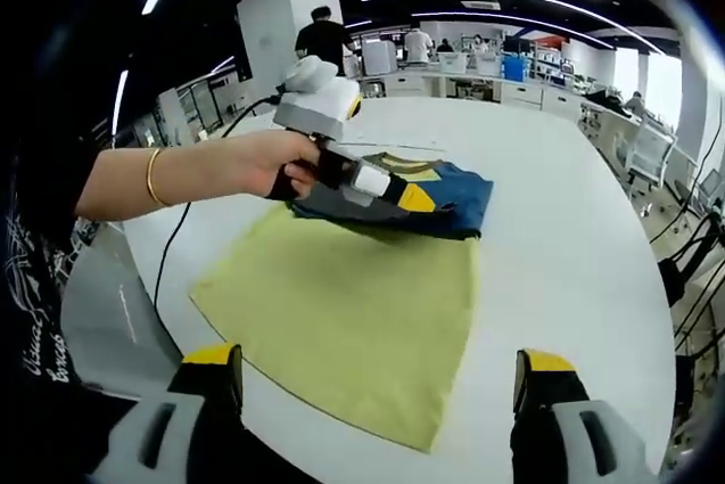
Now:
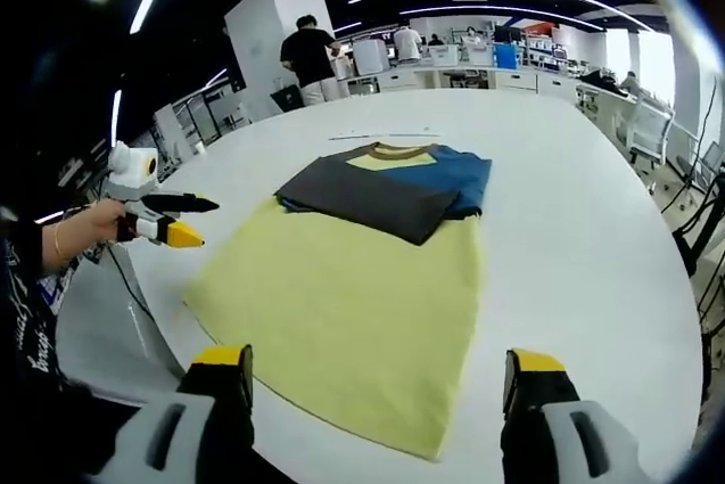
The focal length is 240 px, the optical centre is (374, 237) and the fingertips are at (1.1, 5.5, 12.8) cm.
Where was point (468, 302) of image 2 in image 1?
[464, 316]
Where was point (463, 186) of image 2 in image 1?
[465, 206]
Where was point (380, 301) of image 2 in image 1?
[383, 309]
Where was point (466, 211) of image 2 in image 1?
[466, 232]
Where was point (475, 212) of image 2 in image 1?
[474, 234]
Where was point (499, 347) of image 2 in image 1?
[489, 358]
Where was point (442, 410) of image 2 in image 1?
[435, 410]
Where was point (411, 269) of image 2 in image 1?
[412, 281]
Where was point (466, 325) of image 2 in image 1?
[461, 336]
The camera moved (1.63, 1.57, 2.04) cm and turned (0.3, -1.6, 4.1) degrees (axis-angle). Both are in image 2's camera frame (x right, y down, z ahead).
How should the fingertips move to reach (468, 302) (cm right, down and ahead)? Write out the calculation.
Match in image 1: (464, 316)
Lens distortion: small
Without the rotation = (464, 316) rotated by (-0.3, 1.6, -4.1) degrees = (477, 311)
Shift in x = 477 - 468 = 9 px, too small to triangulate
Estimated depth ≈ 18.8 cm
Right of the camera ≈ 8.0 cm
Down from the camera ≈ 5.5 cm
From the fingertips = (right, down, depth) - fingertips = (8.0, 5.5, 18.8) - (1.1, 5.5, 12.8) = (6.9, 0.0, 6.0) cm
Between the fingers? no
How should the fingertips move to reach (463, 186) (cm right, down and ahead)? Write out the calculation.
Match in image 1: (465, 206)
Lens distortion: too large to triangulate
Estimated depth ≈ 29.2 cm
Right of the camera ≈ 11.6 cm
Down from the camera ≈ -6.7 cm
From the fingertips = (right, down, depth) - fingertips = (11.6, -6.7, 29.2) - (1.1, 5.5, 12.8) = (10.5, -12.2, 16.4) cm
Between the fingers? no
